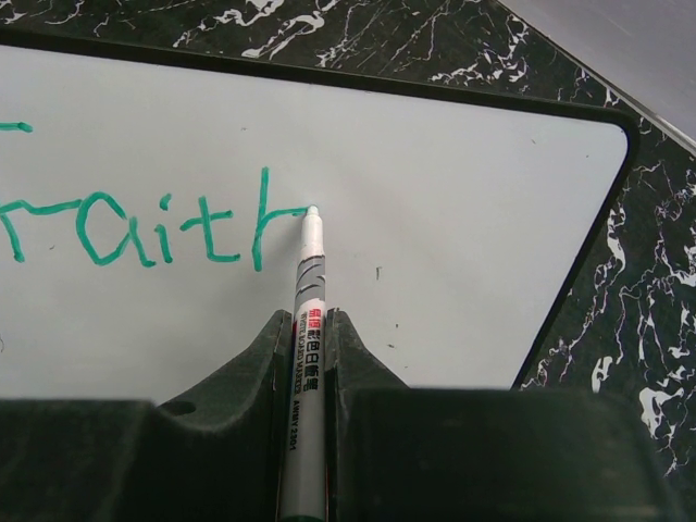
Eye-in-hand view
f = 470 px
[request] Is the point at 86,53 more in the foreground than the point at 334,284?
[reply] yes
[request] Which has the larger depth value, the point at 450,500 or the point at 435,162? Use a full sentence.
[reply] In this photo, of the point at 450,500 and the point at 435,162, the more distant one is the point at 435,162.
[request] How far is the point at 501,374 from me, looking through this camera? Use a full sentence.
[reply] The camera sees the point at 501,374 at a depth of 273mm.
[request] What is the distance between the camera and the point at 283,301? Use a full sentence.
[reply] The point at 283,301 is at a depth of 213mm.
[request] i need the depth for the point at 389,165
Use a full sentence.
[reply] The estimated depth of the point at 389,165 from the camera is 190mm.
